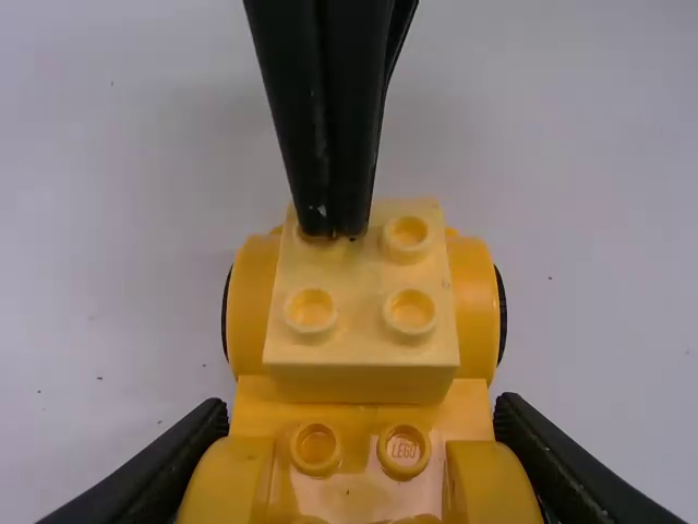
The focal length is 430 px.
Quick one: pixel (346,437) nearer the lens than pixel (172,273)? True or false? True.
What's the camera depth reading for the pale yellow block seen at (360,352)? 0.066 m.
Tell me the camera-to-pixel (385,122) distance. 0.163 m.
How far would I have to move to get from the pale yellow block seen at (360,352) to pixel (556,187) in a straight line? 0.111 m.
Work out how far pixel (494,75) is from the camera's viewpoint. 0.180 m.
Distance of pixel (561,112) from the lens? 0.167 m.
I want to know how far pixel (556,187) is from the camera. 0.145 m.
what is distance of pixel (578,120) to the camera 0.164 m.
